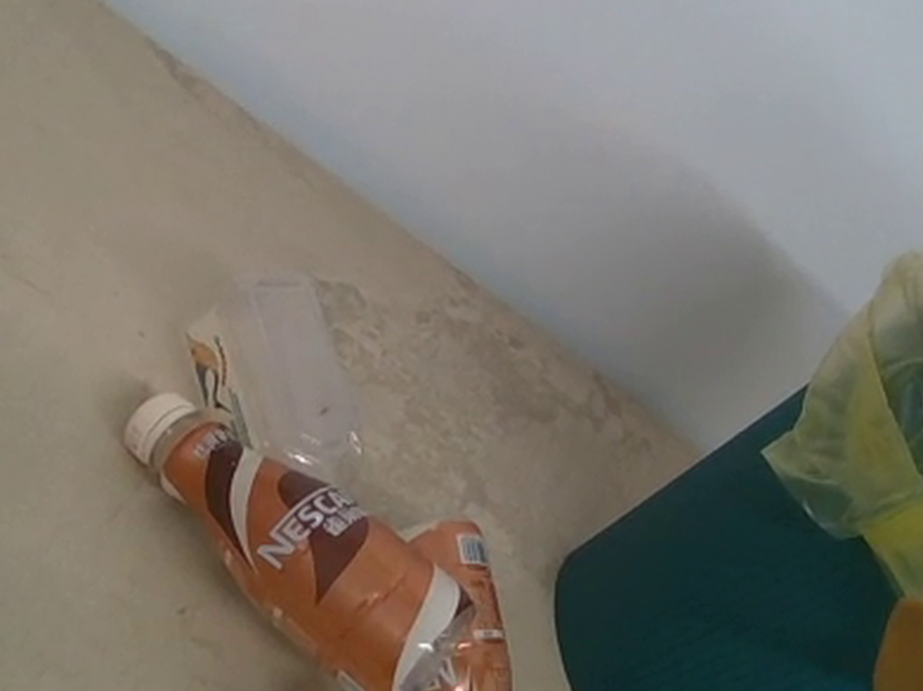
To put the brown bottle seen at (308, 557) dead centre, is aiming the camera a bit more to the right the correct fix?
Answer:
no
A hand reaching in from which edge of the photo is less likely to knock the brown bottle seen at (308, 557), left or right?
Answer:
right
